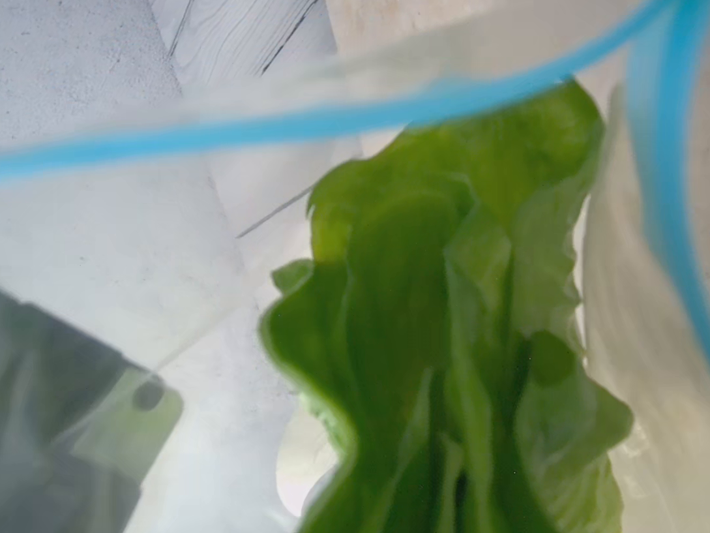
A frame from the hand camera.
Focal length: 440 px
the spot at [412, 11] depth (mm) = 351
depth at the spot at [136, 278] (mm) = 697
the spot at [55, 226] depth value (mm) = 673
